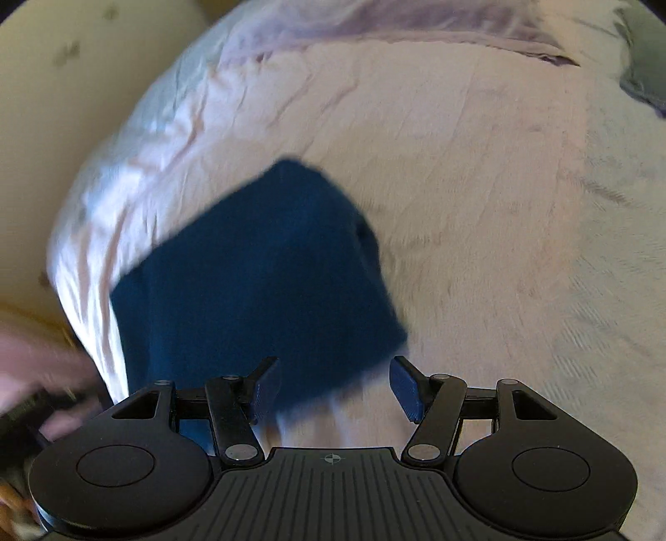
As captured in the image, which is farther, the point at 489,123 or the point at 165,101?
the point at 165,101

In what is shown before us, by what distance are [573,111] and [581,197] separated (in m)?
0.168

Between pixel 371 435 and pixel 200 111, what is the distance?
0.638m

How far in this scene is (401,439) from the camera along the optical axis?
21.2 centimetres

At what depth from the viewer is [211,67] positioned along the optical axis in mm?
580

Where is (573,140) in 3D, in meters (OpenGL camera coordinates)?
(0.291, 0.181, -0.259)

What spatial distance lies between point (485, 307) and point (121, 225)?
553 mm

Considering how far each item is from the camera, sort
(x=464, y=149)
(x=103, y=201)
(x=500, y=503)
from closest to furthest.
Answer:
(x=500, y=503), (x=464, y=149), (x=103, y=201)

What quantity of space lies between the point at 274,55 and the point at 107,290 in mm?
564

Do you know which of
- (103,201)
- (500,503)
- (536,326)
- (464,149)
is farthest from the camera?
(103,201)

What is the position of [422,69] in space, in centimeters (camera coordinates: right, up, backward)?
(13.2, 33.2, -36.9)

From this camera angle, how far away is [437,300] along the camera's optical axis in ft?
0.805

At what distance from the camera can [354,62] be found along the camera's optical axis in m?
0.421

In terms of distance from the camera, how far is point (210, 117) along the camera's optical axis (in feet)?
1.599

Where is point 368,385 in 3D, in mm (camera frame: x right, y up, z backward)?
(26, -76, -234)

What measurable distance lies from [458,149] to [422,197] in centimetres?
8.0

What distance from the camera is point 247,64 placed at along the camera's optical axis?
20.88 inches

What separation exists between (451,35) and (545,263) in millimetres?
461

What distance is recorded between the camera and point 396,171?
0.309 m

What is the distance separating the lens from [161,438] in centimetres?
5.5

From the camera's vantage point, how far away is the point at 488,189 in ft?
0.879

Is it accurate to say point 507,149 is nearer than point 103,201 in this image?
Yes

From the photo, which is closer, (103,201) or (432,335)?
(432,335)
